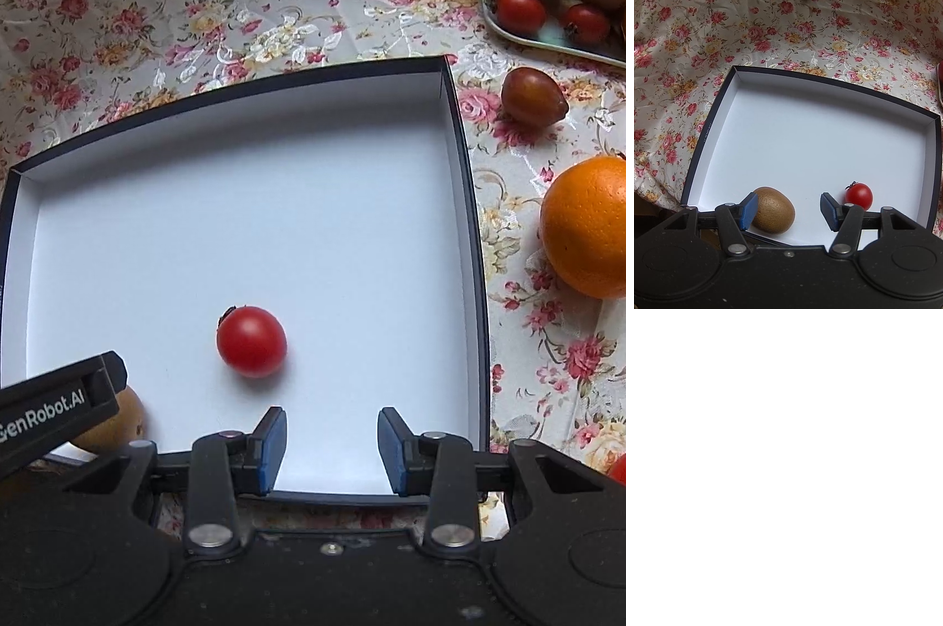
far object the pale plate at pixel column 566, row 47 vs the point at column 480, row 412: the pale plate at pixel column 566, row 47
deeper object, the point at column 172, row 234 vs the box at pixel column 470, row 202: the point at column 172, row 234
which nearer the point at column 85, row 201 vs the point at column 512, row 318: the point at column 512, row 318
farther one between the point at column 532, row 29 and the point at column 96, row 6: the point at column 96, row 6
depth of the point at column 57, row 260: 10.5 inches
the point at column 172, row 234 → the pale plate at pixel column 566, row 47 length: 11.3 inches
